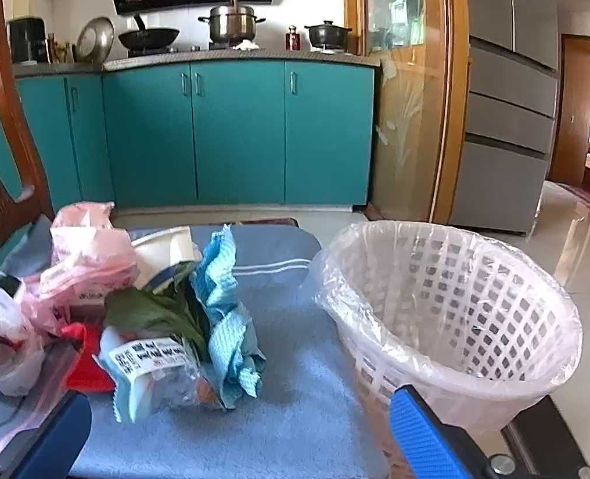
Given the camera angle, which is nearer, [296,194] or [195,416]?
[195,416]

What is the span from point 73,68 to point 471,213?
1926 millimetres

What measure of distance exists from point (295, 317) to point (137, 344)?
158 millimetres

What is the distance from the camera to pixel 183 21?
1.640 m

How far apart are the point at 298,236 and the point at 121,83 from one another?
1.395 m

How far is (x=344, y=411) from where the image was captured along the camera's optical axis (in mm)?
229

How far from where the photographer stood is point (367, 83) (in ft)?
5.113

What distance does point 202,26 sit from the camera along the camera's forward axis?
1.659m

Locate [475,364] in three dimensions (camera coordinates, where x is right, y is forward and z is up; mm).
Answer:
(250, 419, -157)

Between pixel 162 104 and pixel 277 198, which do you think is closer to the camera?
pixel 162 104

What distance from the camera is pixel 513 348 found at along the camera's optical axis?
0.373 metres

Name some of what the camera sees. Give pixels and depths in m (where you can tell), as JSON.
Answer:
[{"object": "grey fridge", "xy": [508, 68], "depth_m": 1.391}, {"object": "labelled clear packet", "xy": [148, 370]}, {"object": "white lined basket", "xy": [456, 319], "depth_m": 0.447}, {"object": "blue cloth", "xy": [230, 319], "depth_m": 0.250}]

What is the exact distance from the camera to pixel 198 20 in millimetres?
1554

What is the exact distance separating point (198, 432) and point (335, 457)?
0.305 feet

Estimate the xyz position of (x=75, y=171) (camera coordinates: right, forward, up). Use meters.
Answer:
(-0.829, 1.179, 0.291)

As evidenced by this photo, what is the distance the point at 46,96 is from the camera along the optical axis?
3.052 feet

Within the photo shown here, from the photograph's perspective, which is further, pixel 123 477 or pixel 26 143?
pixel 26 143

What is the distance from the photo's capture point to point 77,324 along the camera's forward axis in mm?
247
